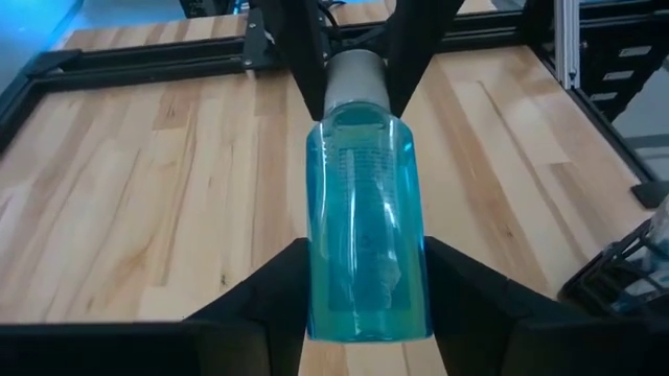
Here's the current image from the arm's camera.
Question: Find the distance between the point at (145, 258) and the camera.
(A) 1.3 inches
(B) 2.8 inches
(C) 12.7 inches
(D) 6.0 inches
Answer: (C)

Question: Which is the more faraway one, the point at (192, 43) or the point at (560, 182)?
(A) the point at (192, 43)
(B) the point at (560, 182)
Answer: (A)

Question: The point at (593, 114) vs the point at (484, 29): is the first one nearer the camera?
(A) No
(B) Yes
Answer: (B)

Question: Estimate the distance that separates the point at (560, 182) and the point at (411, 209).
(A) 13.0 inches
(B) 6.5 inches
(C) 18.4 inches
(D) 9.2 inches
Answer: (A)

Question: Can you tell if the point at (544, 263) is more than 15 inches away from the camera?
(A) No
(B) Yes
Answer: (A)

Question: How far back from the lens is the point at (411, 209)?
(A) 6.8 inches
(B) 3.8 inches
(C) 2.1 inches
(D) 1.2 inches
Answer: (B)

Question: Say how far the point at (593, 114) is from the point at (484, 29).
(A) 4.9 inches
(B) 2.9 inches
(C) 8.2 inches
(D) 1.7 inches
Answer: (C)

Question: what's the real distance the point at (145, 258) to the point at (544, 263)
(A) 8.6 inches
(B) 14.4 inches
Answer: (B)

